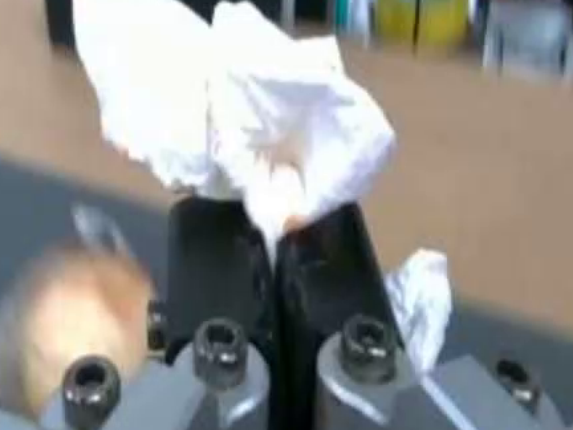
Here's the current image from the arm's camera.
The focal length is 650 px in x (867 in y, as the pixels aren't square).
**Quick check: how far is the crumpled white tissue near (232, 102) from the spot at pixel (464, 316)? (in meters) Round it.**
About 0.30 m

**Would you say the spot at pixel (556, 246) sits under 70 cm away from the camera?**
Yes

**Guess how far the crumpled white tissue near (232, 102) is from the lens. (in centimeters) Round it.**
About 12 cm

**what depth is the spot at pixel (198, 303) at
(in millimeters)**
About 105 mm

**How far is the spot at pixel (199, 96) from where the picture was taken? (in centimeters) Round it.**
About 12 cm

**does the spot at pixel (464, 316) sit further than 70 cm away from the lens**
No

